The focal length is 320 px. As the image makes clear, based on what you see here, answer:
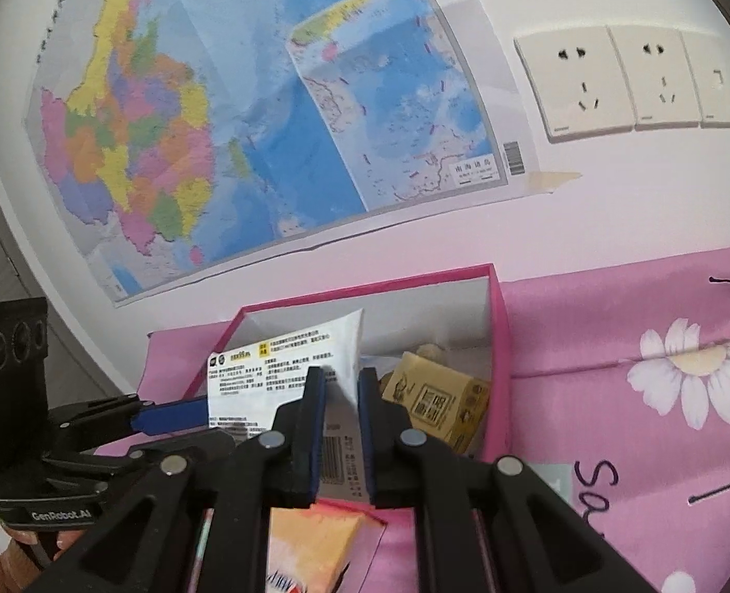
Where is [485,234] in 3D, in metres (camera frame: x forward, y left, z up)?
(0.273, -0.110, 0.056)

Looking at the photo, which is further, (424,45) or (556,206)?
(556,206)

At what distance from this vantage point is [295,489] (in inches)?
2.44

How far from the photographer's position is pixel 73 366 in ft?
3.277

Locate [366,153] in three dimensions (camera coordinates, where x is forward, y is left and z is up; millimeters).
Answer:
(260, -3, 125)

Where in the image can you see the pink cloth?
(663, 438)

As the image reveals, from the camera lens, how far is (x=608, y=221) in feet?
0.709

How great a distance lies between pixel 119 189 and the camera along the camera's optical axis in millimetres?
387

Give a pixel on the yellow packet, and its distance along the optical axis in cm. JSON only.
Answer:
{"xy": [435, 402], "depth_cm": 19.2}

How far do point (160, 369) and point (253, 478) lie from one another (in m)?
0.643

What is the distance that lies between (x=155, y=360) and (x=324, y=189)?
54.6 centimetres

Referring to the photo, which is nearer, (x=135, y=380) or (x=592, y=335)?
(x=592, y=335)

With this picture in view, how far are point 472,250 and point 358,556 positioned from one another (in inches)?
10.58

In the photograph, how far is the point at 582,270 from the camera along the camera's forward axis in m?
0.252

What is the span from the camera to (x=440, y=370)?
0.204m

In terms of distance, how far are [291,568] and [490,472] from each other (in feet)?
0.534

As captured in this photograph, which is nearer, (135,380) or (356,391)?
(356,391)

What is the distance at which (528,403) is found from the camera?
232 mm

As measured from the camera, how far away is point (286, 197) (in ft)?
1.025
